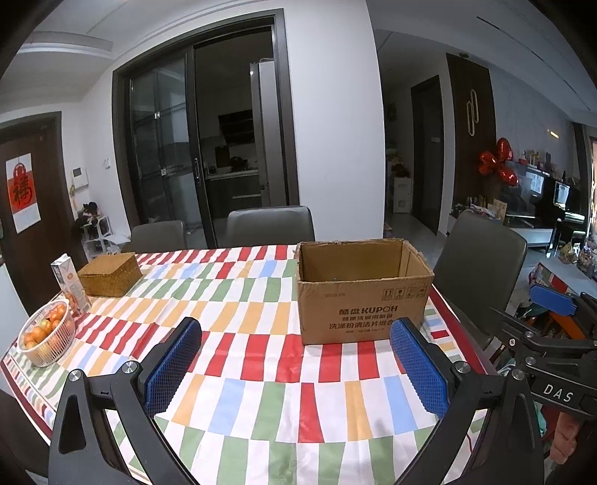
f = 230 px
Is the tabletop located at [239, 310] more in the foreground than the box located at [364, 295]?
No
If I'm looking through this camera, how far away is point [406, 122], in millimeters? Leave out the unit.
2991
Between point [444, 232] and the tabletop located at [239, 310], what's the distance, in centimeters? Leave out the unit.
269.7
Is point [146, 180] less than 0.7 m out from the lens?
No
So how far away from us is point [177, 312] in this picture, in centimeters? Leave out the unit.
51.7
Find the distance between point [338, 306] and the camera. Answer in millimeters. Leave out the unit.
357
